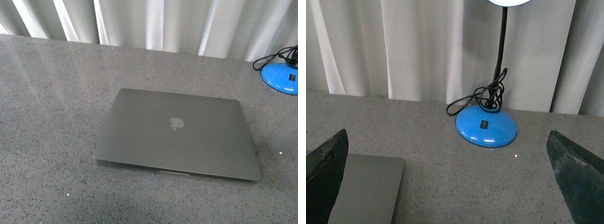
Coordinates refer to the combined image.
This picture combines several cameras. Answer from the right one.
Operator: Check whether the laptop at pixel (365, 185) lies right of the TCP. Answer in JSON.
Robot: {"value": false}
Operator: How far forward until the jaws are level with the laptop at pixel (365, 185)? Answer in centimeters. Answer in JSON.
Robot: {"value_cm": 19.9}
